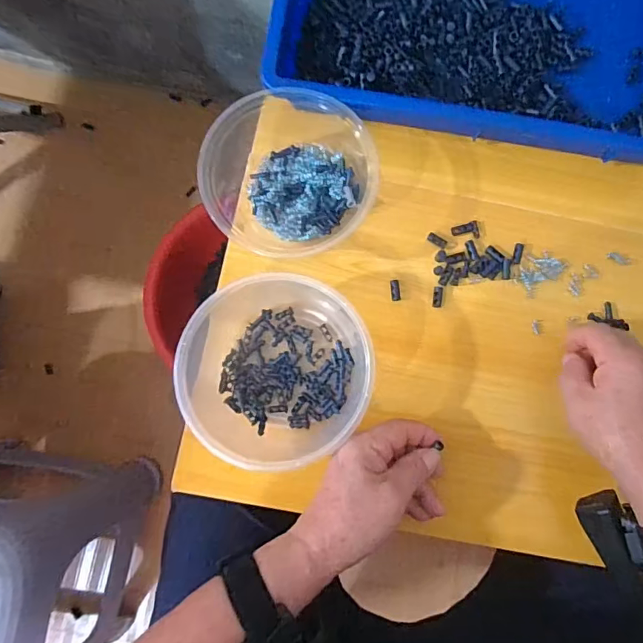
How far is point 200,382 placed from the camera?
428mm

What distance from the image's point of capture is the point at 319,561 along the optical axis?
331 millimetres

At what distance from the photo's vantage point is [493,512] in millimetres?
408

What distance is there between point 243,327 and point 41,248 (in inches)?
30.88

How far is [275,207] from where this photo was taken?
426 mm

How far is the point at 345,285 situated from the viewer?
42.7 centimetres

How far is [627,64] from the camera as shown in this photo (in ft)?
1.315

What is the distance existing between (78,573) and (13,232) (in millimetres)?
659

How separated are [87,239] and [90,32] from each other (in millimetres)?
383

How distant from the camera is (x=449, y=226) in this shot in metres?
0.414

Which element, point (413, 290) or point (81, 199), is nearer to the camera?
point (413, 290)

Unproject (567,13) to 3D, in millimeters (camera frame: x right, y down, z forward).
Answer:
(234, -292, 407)

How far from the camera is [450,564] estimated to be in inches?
36.32

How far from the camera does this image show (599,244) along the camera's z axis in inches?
15.82

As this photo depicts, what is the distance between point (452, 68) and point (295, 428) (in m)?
0.348

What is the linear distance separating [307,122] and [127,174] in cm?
71.8

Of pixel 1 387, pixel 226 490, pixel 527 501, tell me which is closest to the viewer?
pixel 527 501

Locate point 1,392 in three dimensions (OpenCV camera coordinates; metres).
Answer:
(-0.579, 0.127, 1.018)

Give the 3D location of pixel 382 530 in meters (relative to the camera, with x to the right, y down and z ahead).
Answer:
(0.046, 0.144, 0.338)

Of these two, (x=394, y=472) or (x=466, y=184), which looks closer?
(x=394, y=472)

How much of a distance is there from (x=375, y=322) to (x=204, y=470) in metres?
0.191

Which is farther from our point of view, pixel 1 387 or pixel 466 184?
pixel 1 387

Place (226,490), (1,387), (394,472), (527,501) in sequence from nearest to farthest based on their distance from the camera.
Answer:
(394,472)
(527,501)
(226,490)
(1,387)
